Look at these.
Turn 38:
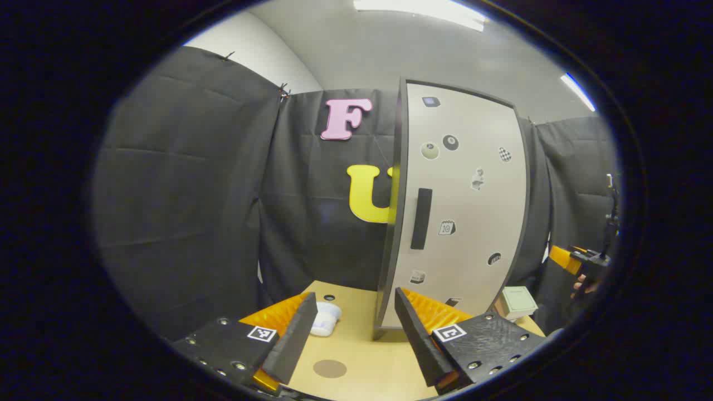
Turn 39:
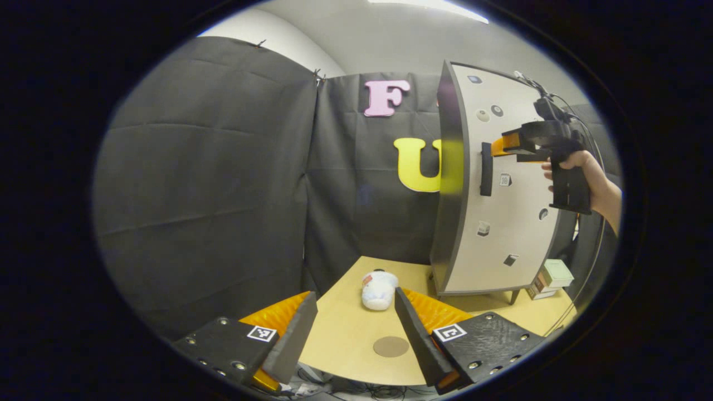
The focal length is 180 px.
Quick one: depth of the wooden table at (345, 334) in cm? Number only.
40.1
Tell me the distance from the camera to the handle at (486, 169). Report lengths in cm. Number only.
31.7
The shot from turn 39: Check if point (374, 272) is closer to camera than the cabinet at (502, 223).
No
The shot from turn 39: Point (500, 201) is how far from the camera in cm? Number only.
33.9
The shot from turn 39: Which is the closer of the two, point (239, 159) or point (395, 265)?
point (239, 159)
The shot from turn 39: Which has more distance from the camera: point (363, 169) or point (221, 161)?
point (363, 169)
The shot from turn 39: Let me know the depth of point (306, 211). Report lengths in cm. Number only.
100.7
